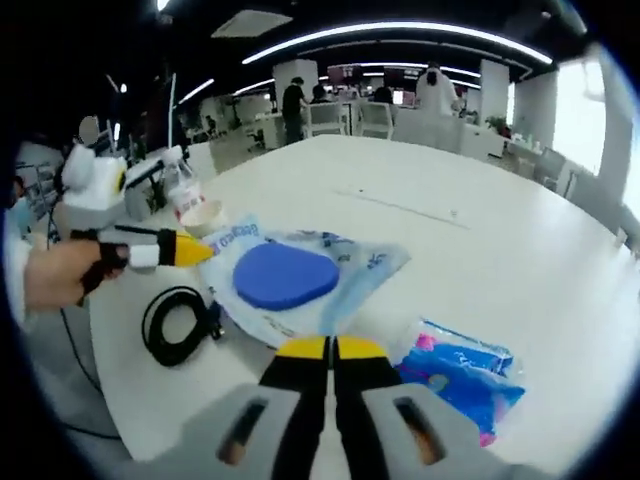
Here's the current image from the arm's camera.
Along the camera's viewing axis, the spot at (x=342, y=124) is 2.67 m out.
Comparing how far the spot at (x=315, y=346) and the spot at (x=383, y=397) are from the camera, the farther is the spot at (x=315, y=346).
Measured point to point, the spot at (x=383, y=397) and the spot at (x=315, y=346) are 0.05 m apart.
The z-distance from the camera to the spot at (x=243, y=94) is 4.13 m.
The distance separating the spot at (x=342, y=124) and the spot at (x=483, y=156) is roughly 2.05 m.
